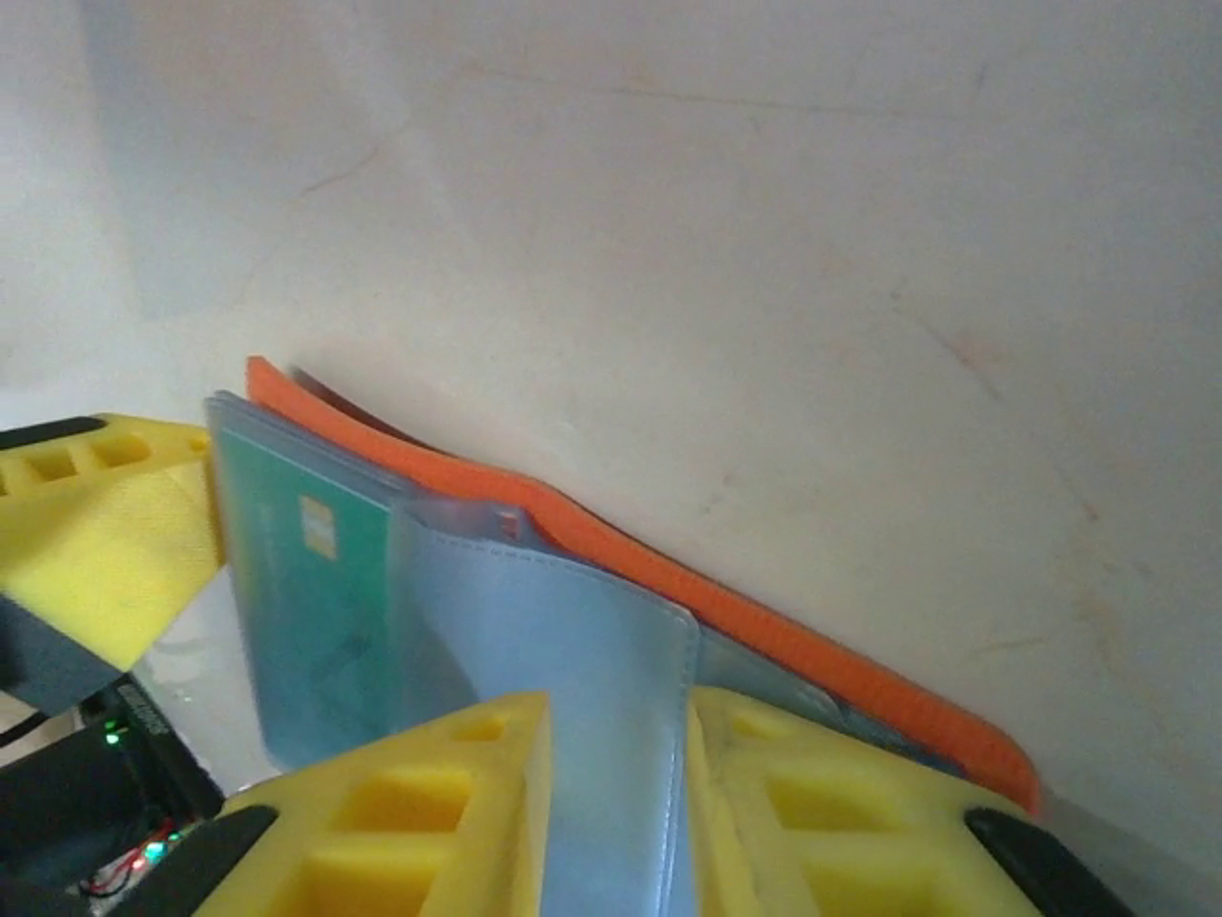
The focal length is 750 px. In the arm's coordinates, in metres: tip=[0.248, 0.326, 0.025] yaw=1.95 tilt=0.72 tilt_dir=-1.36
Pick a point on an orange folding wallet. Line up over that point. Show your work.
Orange folding wallet: pixel (990, 755)
Going straight down, the gripper lands at: (648, 703)
Gap right in the picture ≈ 0.039 m
Gap up in the picture ≈ 0.010 m, after correcting for the viewing angle (in raw pixels, the point is below the landing spot)
Picture right, in the arm's axes = (cos(yaw), sin(yaw)) = (cos(1.95), sin(1.95)) = (-0.370, 0.929)
Picture up, in the arm's axes = (-sin(yaw), cos(yaw)) = (-0.929, -0.370)
Move = gap right × picture right + gap up × picture up = 0.039 × (-0.370, 0.929) + 0.010 × (-0.929, -0.370) = (-0.024, 0.033) m
Goal = tip + move = (0.248, 0.326) + (-0.024, 0.033) = (0.224, 0.359) m
Distance to move = √((-0.024)² + 0.033²) = 0.041 m
Lined up before moving (within 0.02 m)? 0.041 ≥ 0.02, so no
